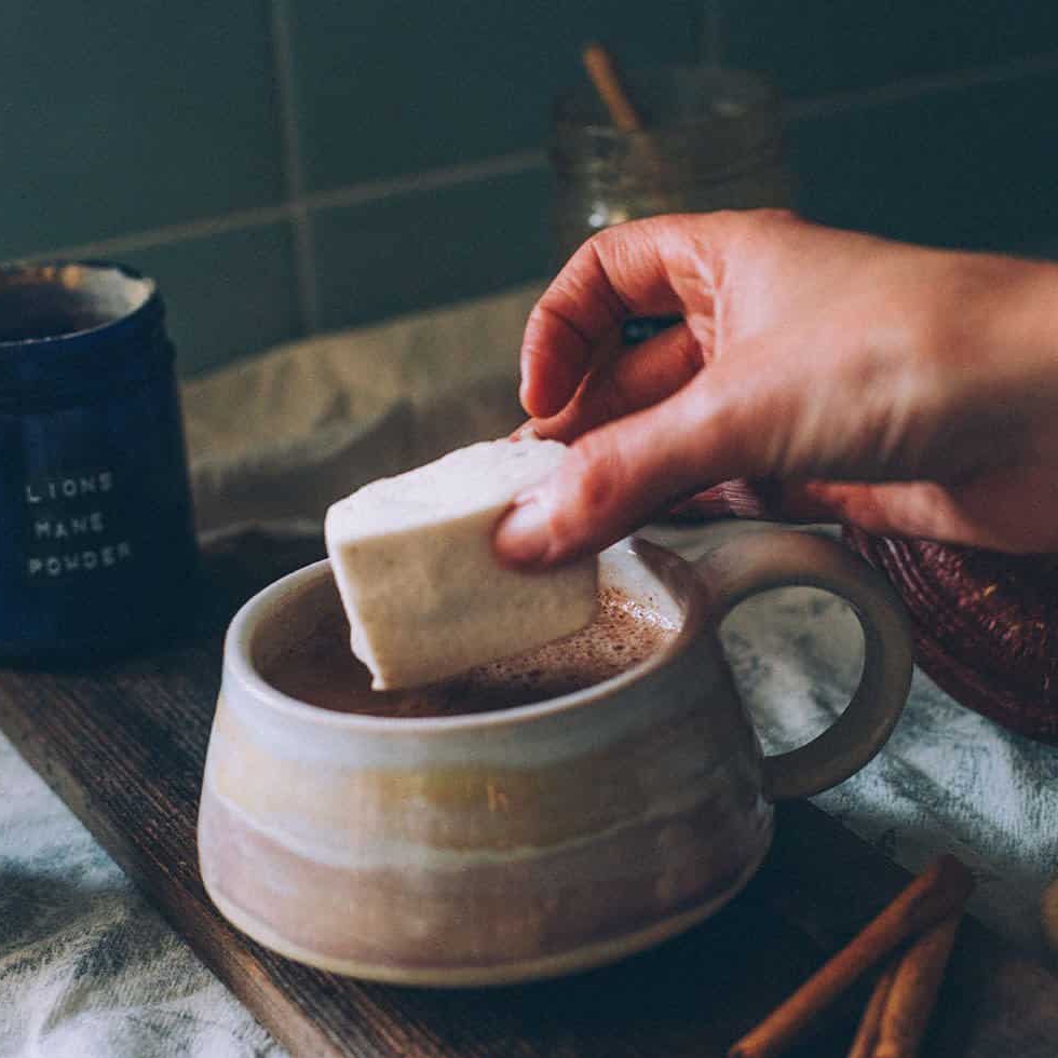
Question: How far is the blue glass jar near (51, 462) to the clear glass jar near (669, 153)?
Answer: Approximately 194 millimeters.

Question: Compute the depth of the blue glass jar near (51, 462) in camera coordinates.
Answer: That's 752 millimeters.

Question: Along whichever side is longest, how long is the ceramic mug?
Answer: Approximately 140 millimeters.

